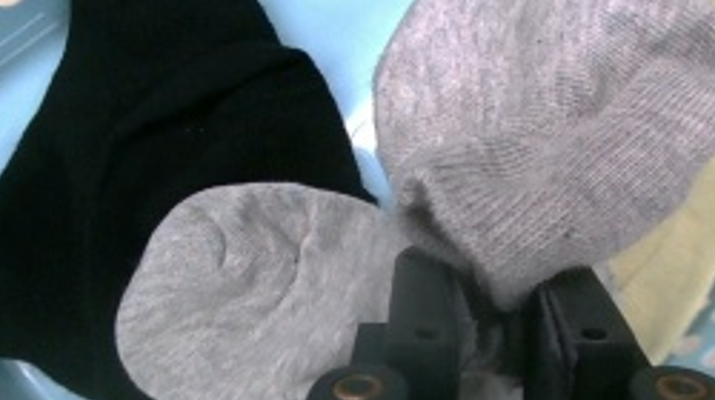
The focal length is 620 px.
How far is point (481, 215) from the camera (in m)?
0.096
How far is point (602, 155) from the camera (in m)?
0.097
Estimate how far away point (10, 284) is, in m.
0.165
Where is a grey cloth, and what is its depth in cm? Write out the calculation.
Pixel: (561, 72)
Opposite edges: (411, 11), (676, 206)
Apparent size = sqrt((676 - 411)**2 + (206 - 11)**2) = 329 px
True size ~ 5.9 cm
Depth = focal length * true size / apparent size = 620 * 5.9 / 329 = 11.1 cm
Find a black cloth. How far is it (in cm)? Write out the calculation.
Pixel: (187, 107)
Opposite edges: (46, 372), (271, 27)
Apparent size = sqrt((271 - 46)**2 + (372 - 27)**2) = 412 px
True size ~ 11.9 cm
Depth = focal length * true size / apparent size = 620 * 11.9 / 412 = 17.9 cm
